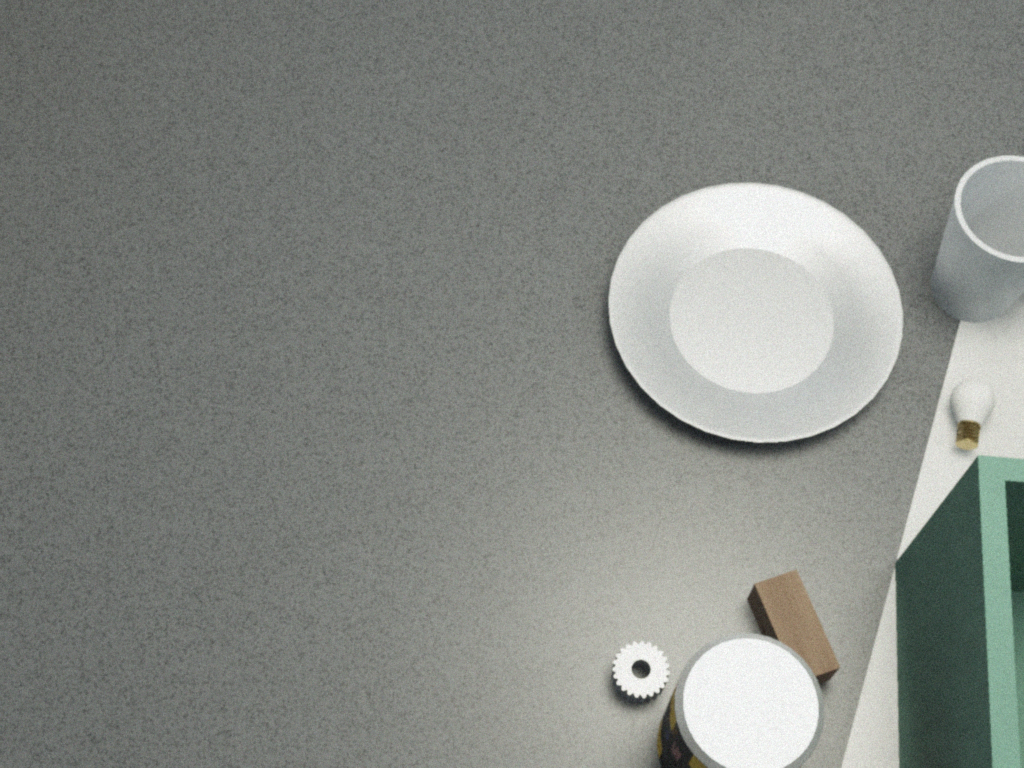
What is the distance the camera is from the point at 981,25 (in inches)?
39.97

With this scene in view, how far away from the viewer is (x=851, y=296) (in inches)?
35.93

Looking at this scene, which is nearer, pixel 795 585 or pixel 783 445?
pixel 795 585

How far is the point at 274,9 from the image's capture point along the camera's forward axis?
3.362 ft

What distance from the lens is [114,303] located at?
0.925 meters

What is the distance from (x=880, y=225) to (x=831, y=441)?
162 millimetres

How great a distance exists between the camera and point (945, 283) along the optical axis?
35.14 inches

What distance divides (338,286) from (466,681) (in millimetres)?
273

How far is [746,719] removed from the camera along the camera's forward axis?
0.700 m

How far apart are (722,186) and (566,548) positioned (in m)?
0.264

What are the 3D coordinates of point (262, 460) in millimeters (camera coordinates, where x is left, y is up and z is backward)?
(153, -47, -878)

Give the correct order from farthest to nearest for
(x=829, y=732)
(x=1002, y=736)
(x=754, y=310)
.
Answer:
(x=754, y=310)
(x=829, y=732)
(x=1002, y=736)

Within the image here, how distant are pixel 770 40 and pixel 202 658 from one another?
1.875 ft

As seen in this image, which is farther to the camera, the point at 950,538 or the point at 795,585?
the point at 795,585

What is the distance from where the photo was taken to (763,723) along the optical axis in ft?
2.294

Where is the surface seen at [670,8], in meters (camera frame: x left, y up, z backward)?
(-0.114, 0.269, -1.023)

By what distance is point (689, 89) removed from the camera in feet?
3.259
